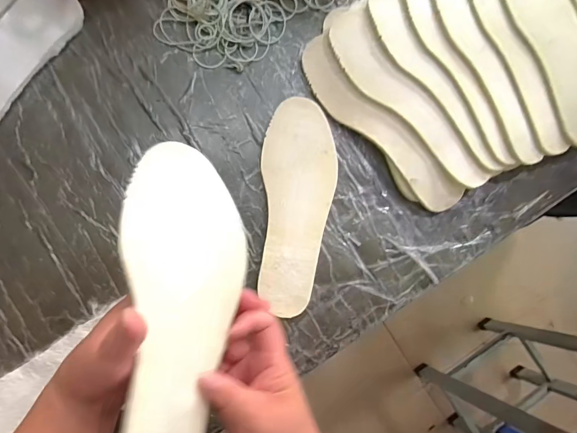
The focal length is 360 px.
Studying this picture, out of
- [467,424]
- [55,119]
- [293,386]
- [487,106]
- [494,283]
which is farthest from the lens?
[494,283]

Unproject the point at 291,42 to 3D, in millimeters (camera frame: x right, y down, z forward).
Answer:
(1, -214, 475)

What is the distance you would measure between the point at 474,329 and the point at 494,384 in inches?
7.80

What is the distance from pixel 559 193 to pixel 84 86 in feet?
1.96

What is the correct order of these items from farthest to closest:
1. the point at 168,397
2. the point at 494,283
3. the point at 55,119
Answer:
the point at 494,283
the point at 55,119
the point at 168,397

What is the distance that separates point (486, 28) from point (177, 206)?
17.27 inches

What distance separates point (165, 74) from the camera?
0.44 meters

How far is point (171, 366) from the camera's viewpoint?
243mm

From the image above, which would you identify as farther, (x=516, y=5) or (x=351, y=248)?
(x=516, y=5)

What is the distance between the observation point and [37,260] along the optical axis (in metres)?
0.38

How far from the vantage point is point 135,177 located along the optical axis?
0.884ft

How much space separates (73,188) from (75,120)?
8.2cm

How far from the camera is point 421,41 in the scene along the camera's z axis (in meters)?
0.47

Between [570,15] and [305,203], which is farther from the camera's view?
[570,15]

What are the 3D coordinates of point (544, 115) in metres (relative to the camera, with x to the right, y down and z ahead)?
(0.302, -0.118, 0.482)

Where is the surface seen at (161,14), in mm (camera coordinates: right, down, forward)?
(-158, -245, 450)

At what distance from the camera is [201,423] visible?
0.26 m

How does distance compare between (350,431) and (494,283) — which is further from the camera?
(494,283)

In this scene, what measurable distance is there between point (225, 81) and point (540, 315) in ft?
4.47

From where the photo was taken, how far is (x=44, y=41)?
41.1cm

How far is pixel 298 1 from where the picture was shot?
1.575 ft

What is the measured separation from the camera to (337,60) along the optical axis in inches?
18.06

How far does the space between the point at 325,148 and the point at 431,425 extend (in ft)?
3.80
